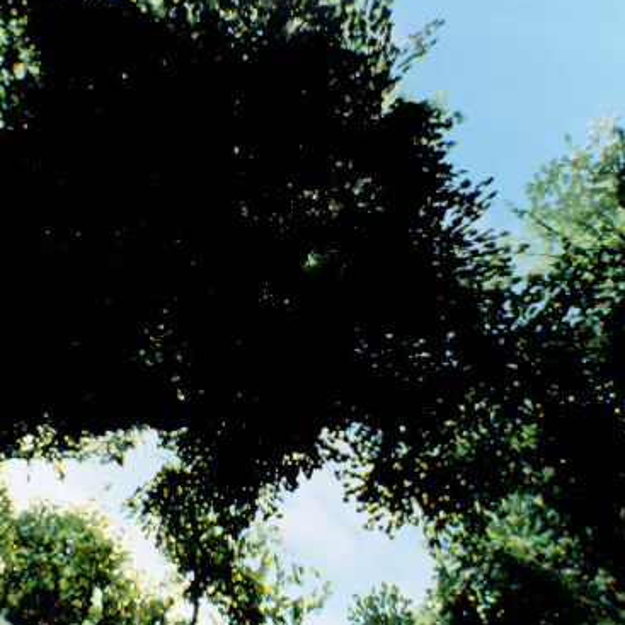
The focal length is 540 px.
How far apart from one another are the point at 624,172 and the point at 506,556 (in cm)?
1849

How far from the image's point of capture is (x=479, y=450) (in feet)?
73.6

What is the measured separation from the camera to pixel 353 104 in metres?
20.3

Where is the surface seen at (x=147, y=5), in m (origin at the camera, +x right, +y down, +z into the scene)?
(-5.27, -9.82, 16.47)

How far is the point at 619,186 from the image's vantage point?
24393 millimetres

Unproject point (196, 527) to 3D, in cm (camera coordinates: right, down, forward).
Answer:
(-935, 1695, 4404)

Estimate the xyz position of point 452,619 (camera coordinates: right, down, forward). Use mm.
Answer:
(6928, 15311, 29082)

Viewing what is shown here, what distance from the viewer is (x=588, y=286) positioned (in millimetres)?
20678

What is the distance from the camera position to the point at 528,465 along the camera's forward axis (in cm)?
2382

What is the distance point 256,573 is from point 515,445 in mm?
24902

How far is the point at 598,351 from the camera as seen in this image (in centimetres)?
2082

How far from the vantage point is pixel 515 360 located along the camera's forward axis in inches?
777

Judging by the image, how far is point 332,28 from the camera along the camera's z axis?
55.2ft

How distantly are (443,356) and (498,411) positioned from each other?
10.4 ft

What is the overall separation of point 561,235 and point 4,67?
1864cm

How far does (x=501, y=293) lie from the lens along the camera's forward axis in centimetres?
2060
